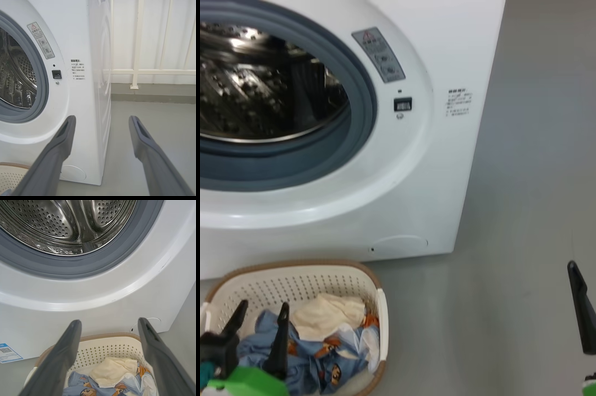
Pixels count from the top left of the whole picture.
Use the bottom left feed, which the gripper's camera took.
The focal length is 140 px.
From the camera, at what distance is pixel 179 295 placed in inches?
14.14

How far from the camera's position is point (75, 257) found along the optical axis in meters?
0.301

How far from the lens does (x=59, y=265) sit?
282 mm

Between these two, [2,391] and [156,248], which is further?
[2,391]

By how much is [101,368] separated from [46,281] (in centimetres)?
28.3

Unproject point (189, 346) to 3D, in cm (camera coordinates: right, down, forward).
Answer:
(31.3, 16.6, 44.9)

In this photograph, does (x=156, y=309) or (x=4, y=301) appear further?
(x=156, y=309)

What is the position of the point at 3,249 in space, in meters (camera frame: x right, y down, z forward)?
(-0.149, -0.077, 0.238)

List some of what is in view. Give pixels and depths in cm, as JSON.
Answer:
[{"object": "clothes", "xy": [108, 382], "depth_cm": 36.5}]

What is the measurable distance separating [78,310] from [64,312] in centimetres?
3.1

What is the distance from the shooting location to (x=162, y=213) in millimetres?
225

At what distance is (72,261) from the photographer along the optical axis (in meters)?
0.293

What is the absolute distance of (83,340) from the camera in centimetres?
36.7

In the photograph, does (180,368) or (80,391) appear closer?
(180,368)

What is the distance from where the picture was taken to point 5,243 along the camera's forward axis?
0.822ft

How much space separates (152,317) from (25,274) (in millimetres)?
341

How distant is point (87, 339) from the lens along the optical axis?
36.9 centimetres

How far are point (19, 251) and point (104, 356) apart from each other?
1.123ft
